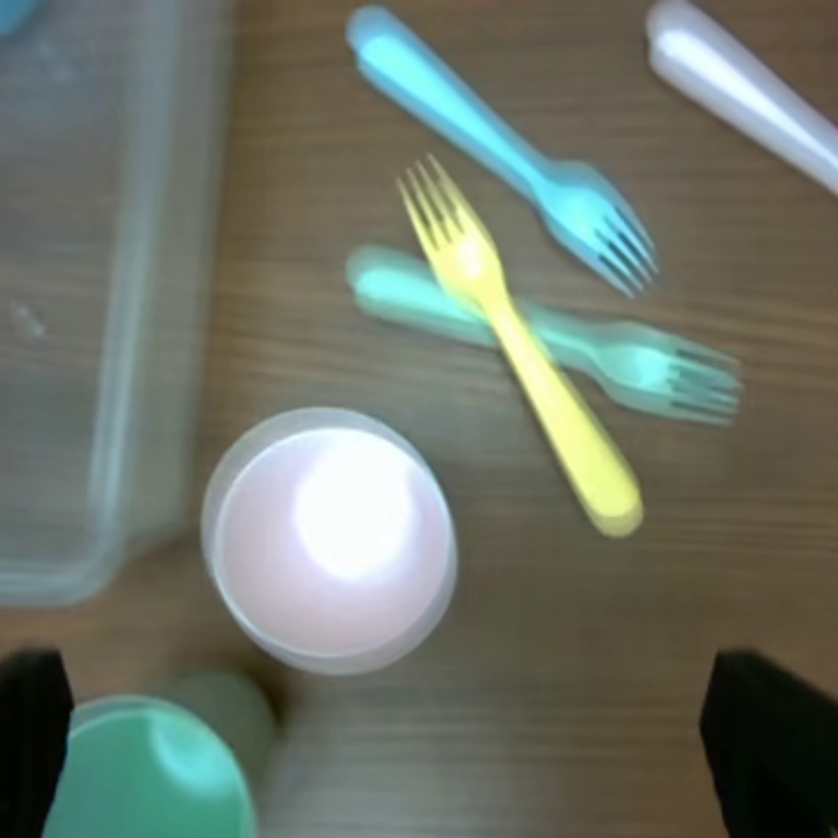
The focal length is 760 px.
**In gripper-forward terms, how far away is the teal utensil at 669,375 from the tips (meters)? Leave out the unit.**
0.211

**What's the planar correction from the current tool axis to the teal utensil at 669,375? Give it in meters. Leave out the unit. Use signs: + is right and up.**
(+0.117, -0.040)

